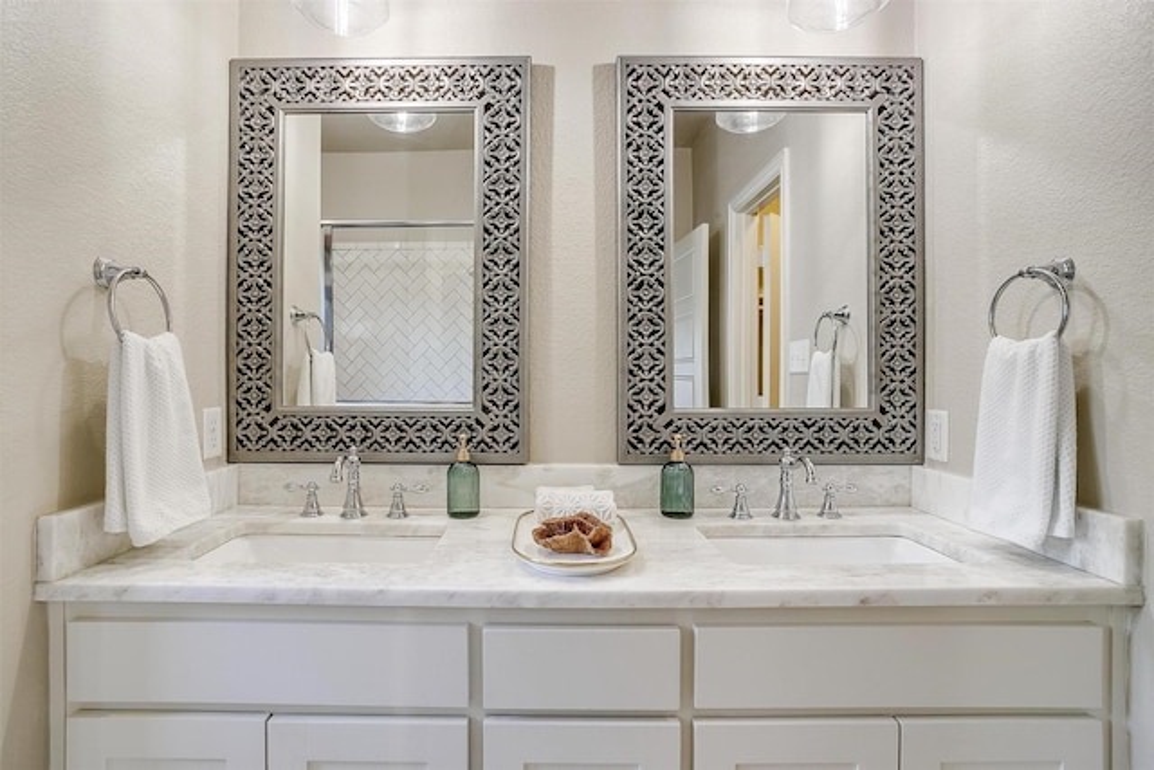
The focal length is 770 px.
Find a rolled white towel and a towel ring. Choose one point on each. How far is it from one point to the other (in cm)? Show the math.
Rolled white towel: pixel (574, 502), depth ≈ 151.2 cm
Towel ring: pixel (1046, 275), depth ≈ 131.9 cm
Offset across the image ≈ 91.7 cm
Depth offset = 151.2 - 131.9 = 19.3 cm
Total distance = √(offset across the image² + depth offset²) = √(91.7² + 19.3²) = 93.7 cm
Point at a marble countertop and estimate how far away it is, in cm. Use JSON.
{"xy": [631, 588], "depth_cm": 121.7}
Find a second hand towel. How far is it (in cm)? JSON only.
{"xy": [1026, 442], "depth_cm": 130.3}
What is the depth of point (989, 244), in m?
1.524
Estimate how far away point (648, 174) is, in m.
1.735
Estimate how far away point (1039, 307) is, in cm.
138.4
